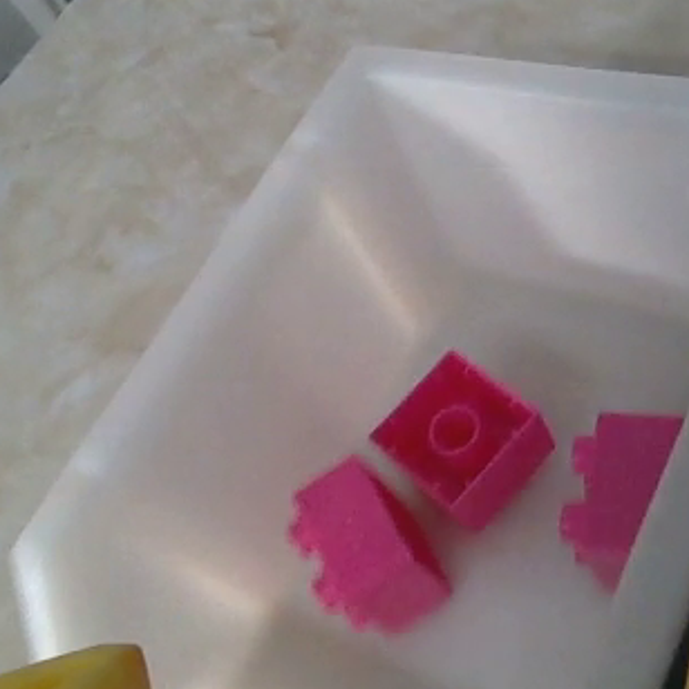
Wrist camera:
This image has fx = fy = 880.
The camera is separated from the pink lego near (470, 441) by twenty-one centimetres.
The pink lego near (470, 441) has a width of four centimetres.
